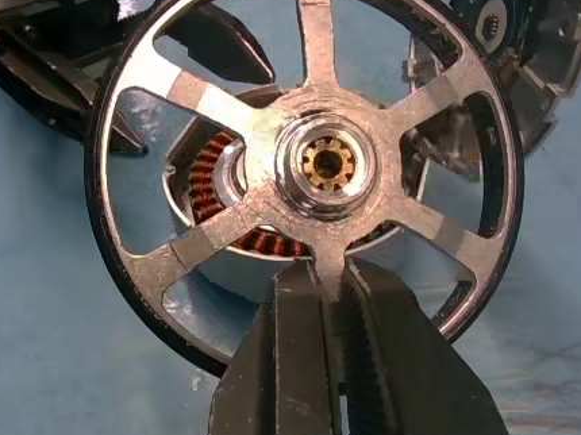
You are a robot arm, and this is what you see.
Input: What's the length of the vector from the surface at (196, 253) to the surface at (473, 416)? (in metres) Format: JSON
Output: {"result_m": 0.053}
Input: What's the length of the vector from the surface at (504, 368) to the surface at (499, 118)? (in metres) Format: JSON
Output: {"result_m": 0.102}
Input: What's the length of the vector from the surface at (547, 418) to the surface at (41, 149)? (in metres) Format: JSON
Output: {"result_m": 0.227}
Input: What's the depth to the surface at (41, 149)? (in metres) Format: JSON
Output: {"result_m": 0.239}
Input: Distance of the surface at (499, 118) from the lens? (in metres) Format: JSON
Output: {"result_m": 0.106}
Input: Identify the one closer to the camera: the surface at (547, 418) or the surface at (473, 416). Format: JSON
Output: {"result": "surface at (473, 416)"}
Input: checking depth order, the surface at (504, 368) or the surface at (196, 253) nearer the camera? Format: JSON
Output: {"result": "surface at (196, 253)"}
